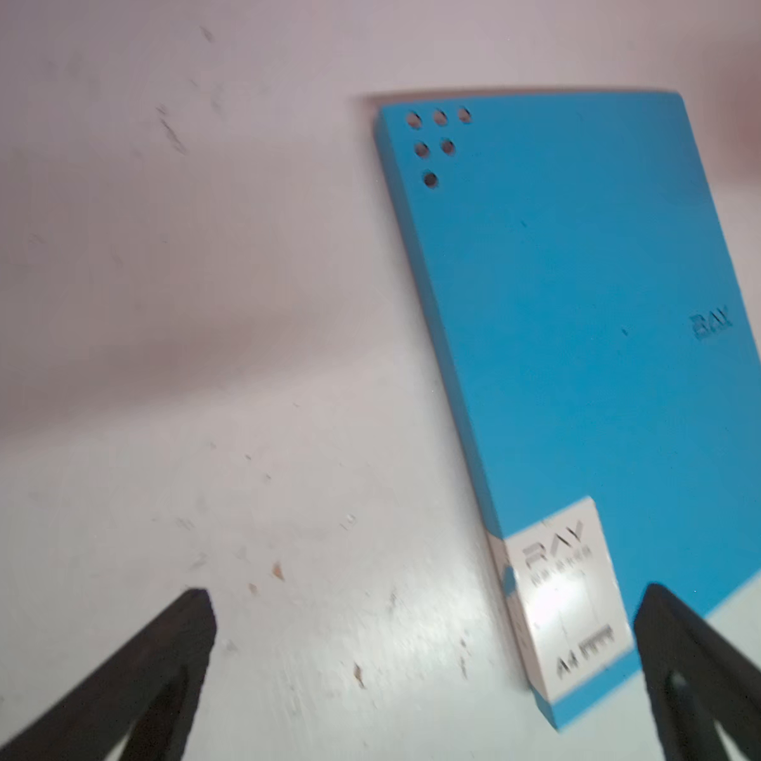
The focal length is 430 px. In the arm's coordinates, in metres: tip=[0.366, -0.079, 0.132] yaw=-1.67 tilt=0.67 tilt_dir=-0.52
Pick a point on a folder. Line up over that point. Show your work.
Folder: at (597, 362)
Where the gripper would land: (335, 520)
Error right in the image ~ 0.147 m
Error up in the image ~ 0.077 m
Image right, in the arm's axes = (cos(yaw), sin(yaw)) = (cos(-1.67), sin(-1.67)) = (-0.099, -0.995)
Image up, in the arm's axes = (-sin(yaw), cos(yaw)) = (0.995, -0.099)
Move = error right * image right + error up * image up = 0.147 * (-0.099, -0.995) + 0.077 * (0.995, -0.099) = (0.062, -0.154) m
Goal = tip + move = (0.366, -0.079) + (0.062, -0.154) = (0.428, -0.233) m
Length of the move = sqrt(0.062**2 + (-0.154)**2) = 0.166 m
Lined up before moving (within 0.02 m)? 0.166 >= 0.02, so no
